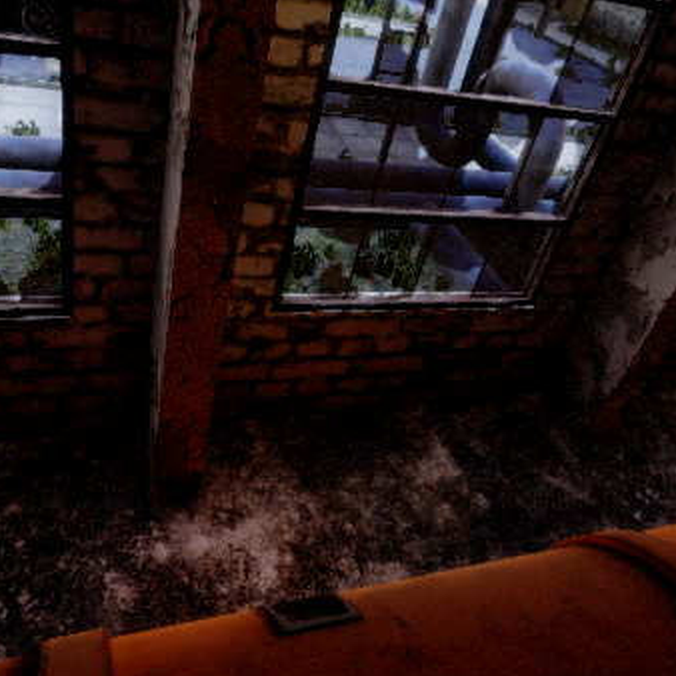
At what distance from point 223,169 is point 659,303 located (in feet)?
14.8

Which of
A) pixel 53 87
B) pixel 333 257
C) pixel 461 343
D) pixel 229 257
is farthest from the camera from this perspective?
pixel 53 87

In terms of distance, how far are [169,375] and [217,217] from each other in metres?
1.34

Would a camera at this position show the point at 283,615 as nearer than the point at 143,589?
Yes

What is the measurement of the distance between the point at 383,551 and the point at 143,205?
11.6 feet

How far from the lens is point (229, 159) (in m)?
3.74

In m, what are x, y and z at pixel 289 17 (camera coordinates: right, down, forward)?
(-0.33, -2.15, 4.04)

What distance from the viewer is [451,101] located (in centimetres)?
486

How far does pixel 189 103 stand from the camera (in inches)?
136

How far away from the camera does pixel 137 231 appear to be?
4.75 meters

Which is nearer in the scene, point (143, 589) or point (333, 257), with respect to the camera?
point (143, 589)

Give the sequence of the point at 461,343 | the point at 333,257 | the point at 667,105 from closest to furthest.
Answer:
1. the point at 667,105
2. the point at 461,343
3. the point at 333,257

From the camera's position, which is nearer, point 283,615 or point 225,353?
point 283,615

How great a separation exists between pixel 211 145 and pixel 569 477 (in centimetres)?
524

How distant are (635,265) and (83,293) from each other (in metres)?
5.17

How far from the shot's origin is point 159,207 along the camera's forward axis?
15.3 feet

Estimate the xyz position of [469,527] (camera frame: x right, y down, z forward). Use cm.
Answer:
(122, 171, 618)

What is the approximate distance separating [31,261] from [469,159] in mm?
7626

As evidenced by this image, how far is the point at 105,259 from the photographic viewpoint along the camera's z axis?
4822 mm

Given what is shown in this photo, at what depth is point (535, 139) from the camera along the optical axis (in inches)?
373

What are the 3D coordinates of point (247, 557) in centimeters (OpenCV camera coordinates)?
(-74, 174, 546)

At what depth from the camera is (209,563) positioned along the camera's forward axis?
17.5ft

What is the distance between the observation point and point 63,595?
4898 millimetres
